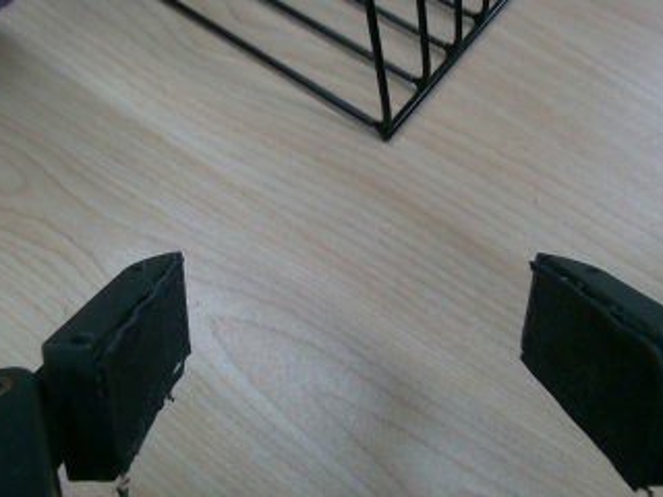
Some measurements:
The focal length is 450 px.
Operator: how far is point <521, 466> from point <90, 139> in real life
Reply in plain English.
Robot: Point <90, 139> and point <521, 466> are 18.2 centimetres apart.
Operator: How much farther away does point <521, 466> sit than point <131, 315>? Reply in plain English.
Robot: Point <521, 466> is farther from the camera than point <131, 315> by 6.6 centimetres.
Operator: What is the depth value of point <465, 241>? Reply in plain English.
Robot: From the lens, point <465, 241> is about 16.8 centimetres away.
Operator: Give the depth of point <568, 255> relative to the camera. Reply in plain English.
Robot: In this image, the depth of point <568, 255> is roughly 17.2 centimetres.
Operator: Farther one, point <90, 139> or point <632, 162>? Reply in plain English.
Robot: In this photo, of point <90, 139> and point <632, 162>, the more distant one is point <632, 162>.
